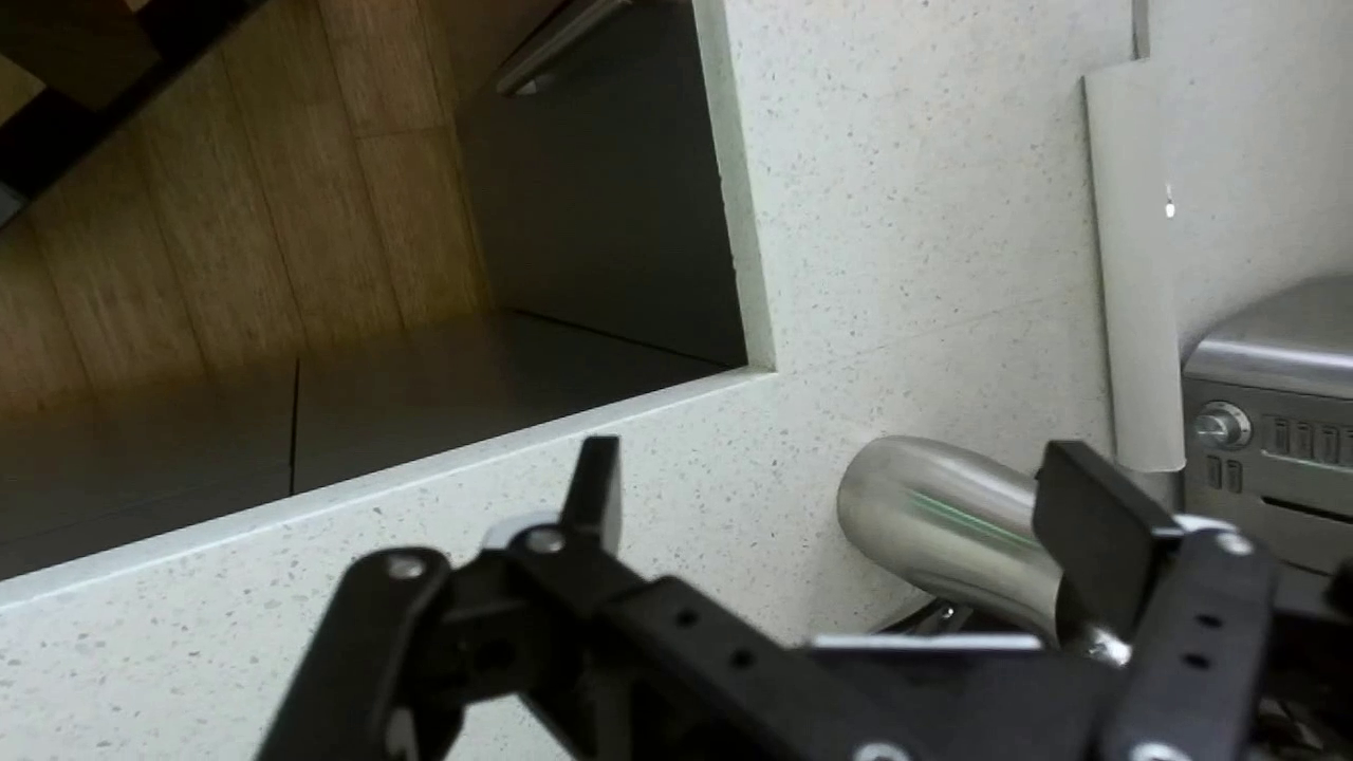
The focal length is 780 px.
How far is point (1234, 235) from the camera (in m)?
0.624
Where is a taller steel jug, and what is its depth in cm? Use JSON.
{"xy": [940, 518], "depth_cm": 42.5}
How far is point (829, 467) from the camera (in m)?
0.472
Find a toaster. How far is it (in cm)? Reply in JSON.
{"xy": [1280, 422], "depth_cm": 56.8}
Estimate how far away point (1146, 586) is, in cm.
12.4
